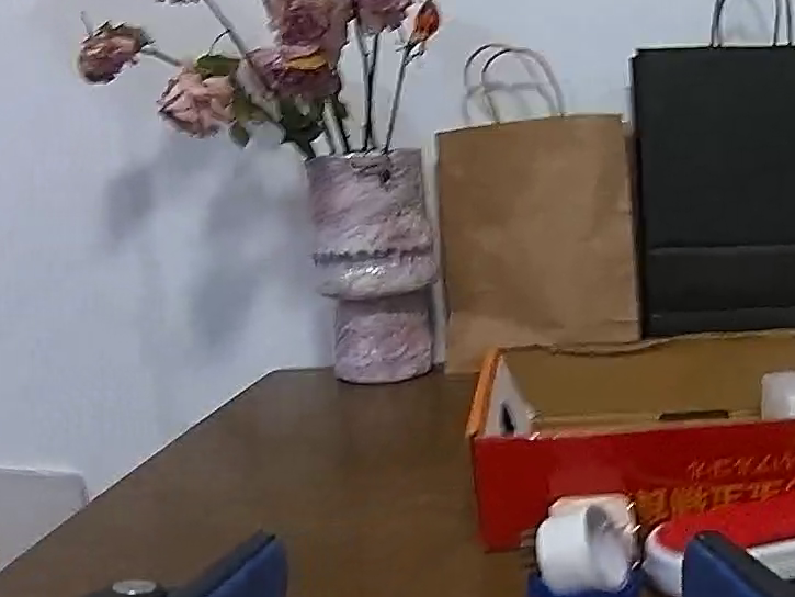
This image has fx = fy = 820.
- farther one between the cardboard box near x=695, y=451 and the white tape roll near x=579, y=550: cardboard box
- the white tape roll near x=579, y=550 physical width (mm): 37
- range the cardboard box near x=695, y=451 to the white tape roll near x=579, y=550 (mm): 112
